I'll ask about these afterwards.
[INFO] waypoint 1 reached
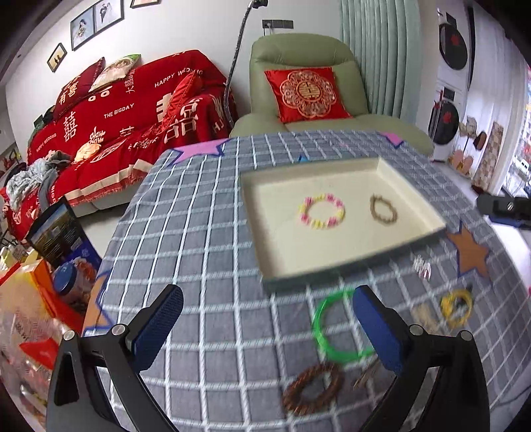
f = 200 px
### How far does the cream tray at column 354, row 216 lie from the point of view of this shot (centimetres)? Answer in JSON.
{"result_cm": 28.3}

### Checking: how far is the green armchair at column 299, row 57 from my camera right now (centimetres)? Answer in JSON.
{"result_cm": 93.5}

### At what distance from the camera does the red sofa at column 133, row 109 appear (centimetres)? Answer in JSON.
{"result_cm": 110.9}

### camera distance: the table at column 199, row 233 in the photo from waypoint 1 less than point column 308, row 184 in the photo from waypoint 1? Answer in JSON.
{"result": true}

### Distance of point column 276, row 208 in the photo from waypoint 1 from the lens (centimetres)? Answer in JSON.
{"result_cm": 30.6}

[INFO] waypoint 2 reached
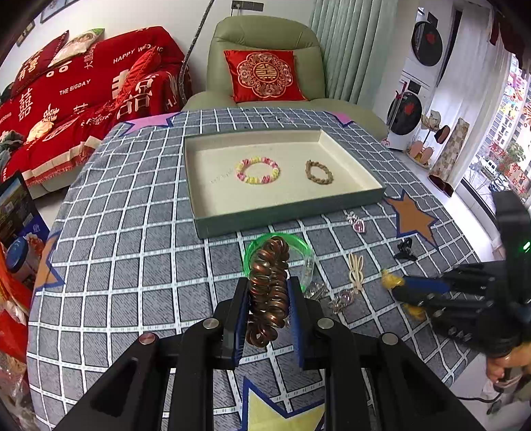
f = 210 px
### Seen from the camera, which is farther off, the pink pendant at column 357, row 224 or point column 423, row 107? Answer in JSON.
{"result": "point column 423, row 107"}

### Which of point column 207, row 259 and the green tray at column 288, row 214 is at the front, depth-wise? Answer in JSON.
{"result": "point column 207, row 259"}

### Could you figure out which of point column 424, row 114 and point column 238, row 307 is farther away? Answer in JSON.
{"result": "point column 424, row 114"}

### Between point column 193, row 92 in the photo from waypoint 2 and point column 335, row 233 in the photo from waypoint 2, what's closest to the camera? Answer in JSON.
{"result": "point column 335, row 233 in the photo from waypoint 2"}

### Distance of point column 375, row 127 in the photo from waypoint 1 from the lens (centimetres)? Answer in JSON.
{"result_cm": 84.7}

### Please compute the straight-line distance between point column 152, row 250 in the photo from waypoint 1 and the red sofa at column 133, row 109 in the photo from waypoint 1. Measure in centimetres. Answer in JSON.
{"result_cm": 150.8}

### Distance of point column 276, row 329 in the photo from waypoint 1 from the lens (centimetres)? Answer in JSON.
{"result_cm": 18.5}

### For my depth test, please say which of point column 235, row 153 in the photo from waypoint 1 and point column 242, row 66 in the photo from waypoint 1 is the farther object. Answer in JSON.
{"result": "point column 242, row 66 in the photo from waypoint 1"}

